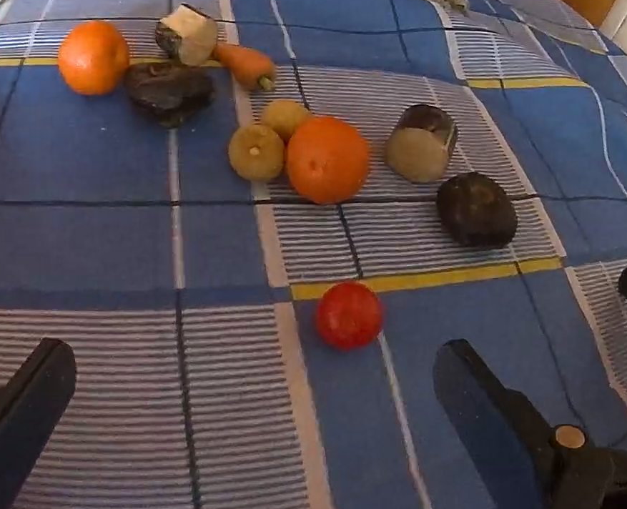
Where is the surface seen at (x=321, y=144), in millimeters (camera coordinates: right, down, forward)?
(4, -47, 185)

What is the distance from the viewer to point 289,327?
170mm

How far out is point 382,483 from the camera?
14.3cm

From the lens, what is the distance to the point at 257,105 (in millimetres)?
233

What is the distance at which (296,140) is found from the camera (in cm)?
18.8

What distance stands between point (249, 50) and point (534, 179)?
0.657 ft

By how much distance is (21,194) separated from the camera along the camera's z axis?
0.163 metres

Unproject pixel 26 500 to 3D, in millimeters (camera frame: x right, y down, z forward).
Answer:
(-90, 85, 106)

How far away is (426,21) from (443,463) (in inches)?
11.89

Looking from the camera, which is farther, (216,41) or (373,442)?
(216,41)

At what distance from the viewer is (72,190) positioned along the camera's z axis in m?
0.173

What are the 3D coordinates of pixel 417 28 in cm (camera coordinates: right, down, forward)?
(8.6, -17.1, 30.2)

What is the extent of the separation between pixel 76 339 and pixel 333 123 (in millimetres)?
140

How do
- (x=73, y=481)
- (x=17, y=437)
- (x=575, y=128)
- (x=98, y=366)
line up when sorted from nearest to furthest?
(x=17, y=437) < (x=73, y=481) < (x=98, y=366) < (x=575, y=128)

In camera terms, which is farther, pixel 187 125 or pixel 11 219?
pixel 187 125

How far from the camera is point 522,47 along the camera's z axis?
1.018 feet

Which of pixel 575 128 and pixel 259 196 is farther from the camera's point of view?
pixel 575 128

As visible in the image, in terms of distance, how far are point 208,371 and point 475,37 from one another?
31.1cm

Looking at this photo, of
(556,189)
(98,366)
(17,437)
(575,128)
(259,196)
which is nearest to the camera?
(17,437)

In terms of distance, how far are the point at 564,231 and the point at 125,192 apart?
0.252 meters

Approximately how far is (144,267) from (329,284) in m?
0.076

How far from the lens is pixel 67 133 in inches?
7.37

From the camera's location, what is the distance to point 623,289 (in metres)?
0.229
